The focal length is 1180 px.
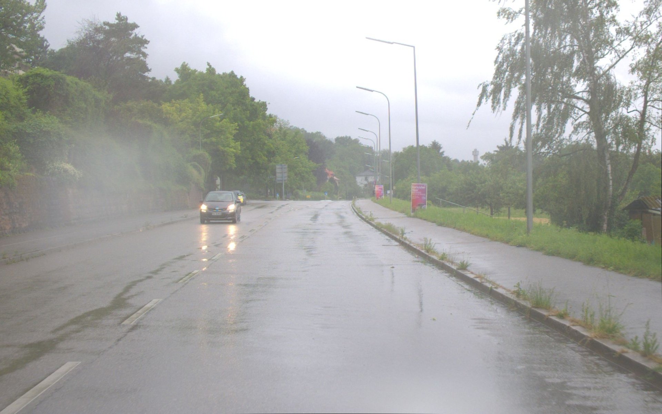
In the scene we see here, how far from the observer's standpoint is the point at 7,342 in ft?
38.1

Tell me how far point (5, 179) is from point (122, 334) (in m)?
25.0

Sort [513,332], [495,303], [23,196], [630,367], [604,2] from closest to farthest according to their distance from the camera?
1. [630,367]
2. [513,332]
3. [495,303]
4. [23,196]
5. [604,2]

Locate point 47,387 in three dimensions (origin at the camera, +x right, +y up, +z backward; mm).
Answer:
(-2154, -1403, -9058)

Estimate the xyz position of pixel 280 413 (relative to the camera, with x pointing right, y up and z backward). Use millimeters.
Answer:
(-326, -1420, -8024)

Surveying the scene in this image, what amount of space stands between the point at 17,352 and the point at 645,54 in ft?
146

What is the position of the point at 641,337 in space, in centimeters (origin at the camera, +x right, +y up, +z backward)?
(292, -125, -1103)

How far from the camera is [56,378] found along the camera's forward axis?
9.61 metres

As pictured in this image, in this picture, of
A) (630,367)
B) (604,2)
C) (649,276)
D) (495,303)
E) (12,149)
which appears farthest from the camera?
(604,2)

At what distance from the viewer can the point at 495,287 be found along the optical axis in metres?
17.3

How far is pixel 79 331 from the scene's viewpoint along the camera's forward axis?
498 inches

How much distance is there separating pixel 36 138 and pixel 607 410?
41.6m

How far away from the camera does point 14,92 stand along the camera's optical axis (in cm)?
4593

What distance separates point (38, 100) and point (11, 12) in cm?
956

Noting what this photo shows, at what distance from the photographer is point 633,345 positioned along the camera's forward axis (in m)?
10.7

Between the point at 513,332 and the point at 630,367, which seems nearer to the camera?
the point at 630,367

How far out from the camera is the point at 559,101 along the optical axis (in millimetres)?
47651

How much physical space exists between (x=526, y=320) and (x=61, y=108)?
38640mm

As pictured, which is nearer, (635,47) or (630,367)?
(630,367)

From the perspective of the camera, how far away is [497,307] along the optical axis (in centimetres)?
1530

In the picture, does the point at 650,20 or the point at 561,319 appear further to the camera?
the point at 650,20

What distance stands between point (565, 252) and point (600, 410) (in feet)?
51.6

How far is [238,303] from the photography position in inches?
610
